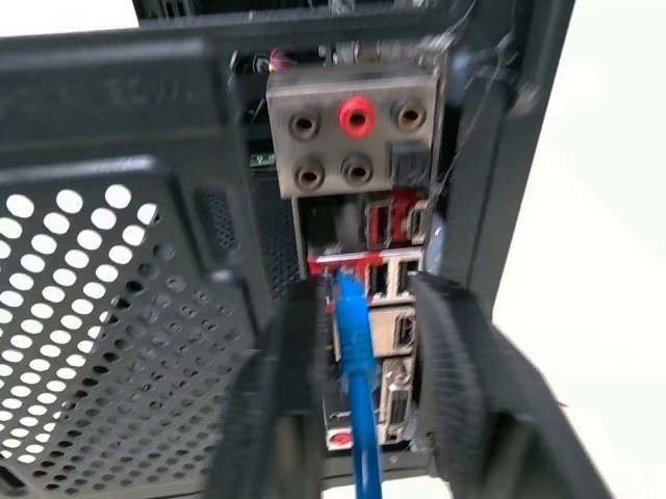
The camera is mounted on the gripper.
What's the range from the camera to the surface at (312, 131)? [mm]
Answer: 90 mm
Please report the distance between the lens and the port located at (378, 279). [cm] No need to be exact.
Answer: 12 cm
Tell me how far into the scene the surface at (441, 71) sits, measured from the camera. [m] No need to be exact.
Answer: 0.09 m
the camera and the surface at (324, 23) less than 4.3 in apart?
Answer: Yes
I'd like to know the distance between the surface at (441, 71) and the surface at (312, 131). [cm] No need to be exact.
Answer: 3 cm
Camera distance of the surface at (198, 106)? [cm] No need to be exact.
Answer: 8 cm
